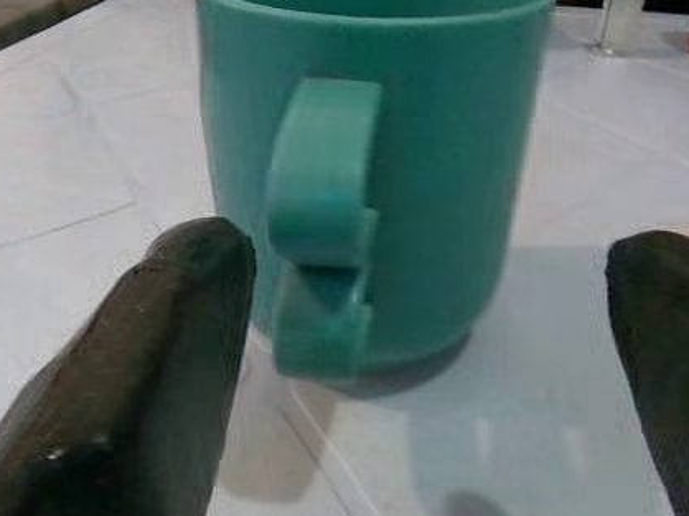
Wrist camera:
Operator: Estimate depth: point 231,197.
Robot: ~14.9 centimetres
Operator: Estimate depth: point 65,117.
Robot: ~32.6 centimetres
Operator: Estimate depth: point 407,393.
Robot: ~17.4 centimetres
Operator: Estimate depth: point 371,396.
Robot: ~17.3 centimetres
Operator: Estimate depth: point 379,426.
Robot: ~16.5 centimetres
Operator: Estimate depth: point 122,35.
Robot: ~44.8 centimetres
